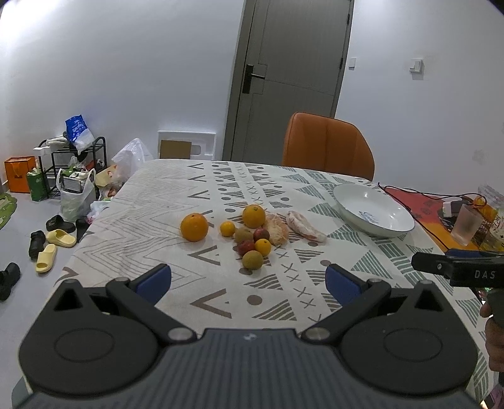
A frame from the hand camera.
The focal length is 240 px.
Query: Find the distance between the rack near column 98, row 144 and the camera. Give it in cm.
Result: 155.7
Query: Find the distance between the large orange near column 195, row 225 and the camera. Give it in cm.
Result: 32.7
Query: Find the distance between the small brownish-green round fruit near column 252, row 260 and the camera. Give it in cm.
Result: 30.1
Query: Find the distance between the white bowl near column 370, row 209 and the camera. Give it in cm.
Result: 52.2
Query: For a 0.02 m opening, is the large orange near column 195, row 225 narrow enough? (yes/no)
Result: no
